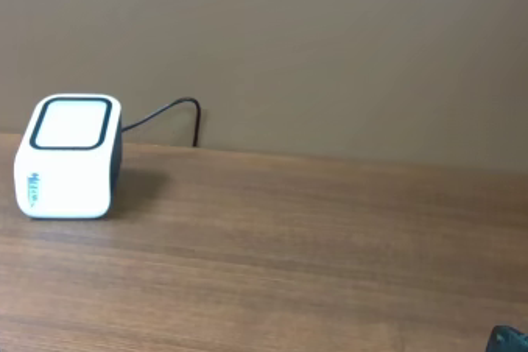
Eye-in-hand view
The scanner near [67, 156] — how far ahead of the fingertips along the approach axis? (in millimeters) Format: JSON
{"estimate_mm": 359}
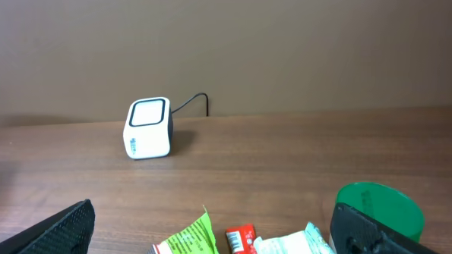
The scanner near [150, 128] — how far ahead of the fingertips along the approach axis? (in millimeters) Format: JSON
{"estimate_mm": 362}
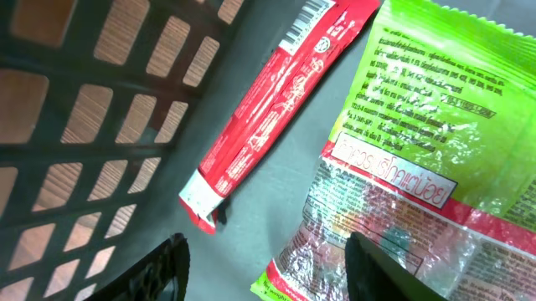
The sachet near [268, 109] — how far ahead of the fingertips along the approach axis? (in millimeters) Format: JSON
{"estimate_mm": 69}
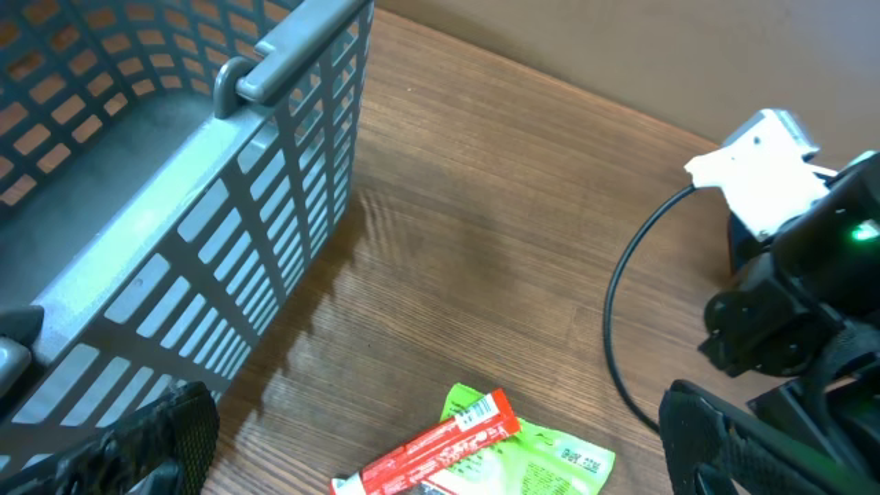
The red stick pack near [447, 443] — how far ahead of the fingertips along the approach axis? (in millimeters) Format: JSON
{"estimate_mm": 165}
